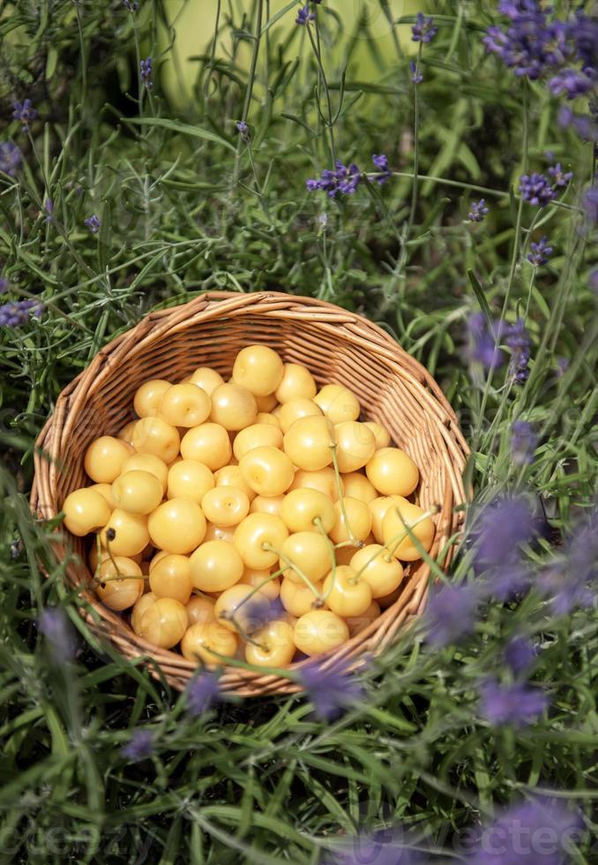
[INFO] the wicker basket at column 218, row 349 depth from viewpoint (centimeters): 51.4
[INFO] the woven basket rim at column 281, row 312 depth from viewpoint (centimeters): 48.4
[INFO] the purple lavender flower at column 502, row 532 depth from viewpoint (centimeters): 34.6
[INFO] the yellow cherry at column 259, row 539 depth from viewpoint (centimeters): 45.2
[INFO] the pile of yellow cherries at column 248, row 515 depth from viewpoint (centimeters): 47.8
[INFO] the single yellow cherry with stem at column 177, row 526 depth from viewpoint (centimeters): 45.6
